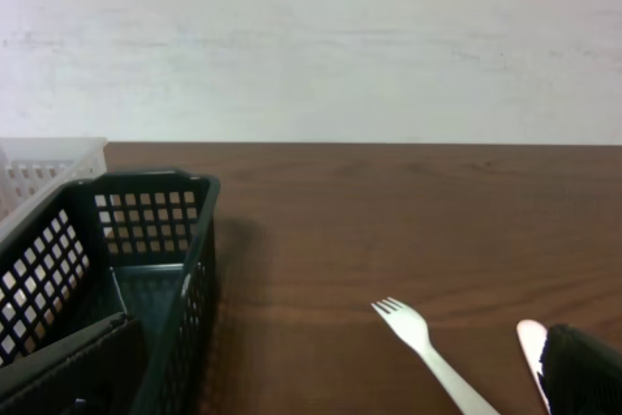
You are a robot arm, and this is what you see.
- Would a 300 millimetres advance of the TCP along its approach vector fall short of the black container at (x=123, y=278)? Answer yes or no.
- no
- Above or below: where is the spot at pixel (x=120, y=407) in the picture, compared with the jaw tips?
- In the picture, the spot at pixel (x=120, y=407) is below the jaw tips.
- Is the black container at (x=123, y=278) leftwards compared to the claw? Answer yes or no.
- yes
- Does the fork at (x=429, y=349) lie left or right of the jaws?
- The answer is right.
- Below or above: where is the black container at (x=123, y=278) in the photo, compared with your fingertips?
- The black container at (x=123, y=278) appears above the fingertips in the photo.
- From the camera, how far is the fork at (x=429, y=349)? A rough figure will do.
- That's 302 millimetres.
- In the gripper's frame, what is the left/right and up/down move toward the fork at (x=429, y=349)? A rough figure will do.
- In the end effector's frame, pointing the fingers straight at the fork at (x=429, y=349) calls for a shift of 63 millimetres right and 152 millimetres down.
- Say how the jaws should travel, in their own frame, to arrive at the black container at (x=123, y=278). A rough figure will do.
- You'd move 190 millimetres left, 144 millimetres down and 230 millimetres forward.
